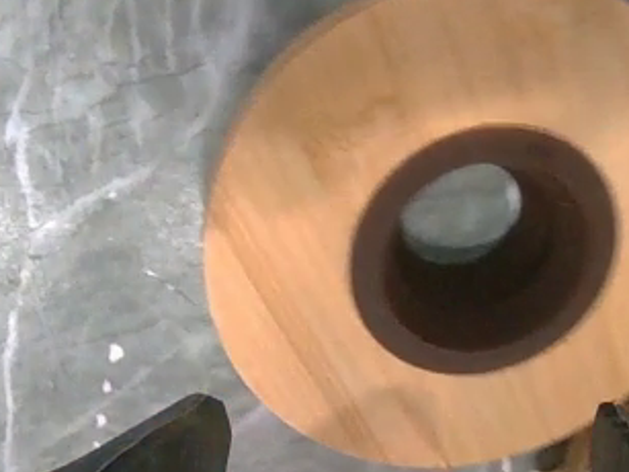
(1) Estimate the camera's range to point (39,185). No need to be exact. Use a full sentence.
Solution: The depth of point (39,185) is 20 cm.
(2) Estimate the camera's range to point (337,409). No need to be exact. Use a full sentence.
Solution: The depth of point (337,409) is 21 cm.
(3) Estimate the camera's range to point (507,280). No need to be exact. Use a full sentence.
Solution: The depth of point (507,280) is 21 cm.
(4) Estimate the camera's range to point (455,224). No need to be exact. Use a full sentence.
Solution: The depth of point (455,224) is 22 cm.
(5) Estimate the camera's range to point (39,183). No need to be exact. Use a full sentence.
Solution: The depth of point (39,183) is 20 cm.
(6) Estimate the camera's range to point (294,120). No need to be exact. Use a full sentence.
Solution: The depth of point (294,120) is 17 cm.
